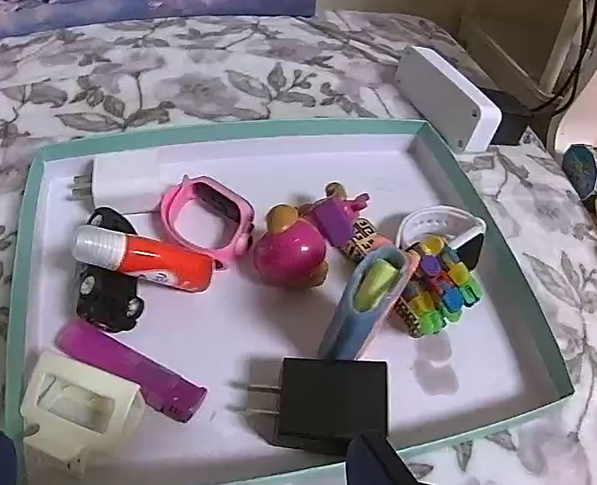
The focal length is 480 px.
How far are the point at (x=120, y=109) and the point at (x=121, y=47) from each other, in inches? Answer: About 4.7in.
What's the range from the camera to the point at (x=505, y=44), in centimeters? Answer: About 65.9cm.
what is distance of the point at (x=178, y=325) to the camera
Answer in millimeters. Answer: About 246mm.
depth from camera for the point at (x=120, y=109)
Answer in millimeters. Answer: About 365mm.
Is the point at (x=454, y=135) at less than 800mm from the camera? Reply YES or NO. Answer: YES.
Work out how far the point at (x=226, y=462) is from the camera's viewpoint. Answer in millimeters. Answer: About 205mm.
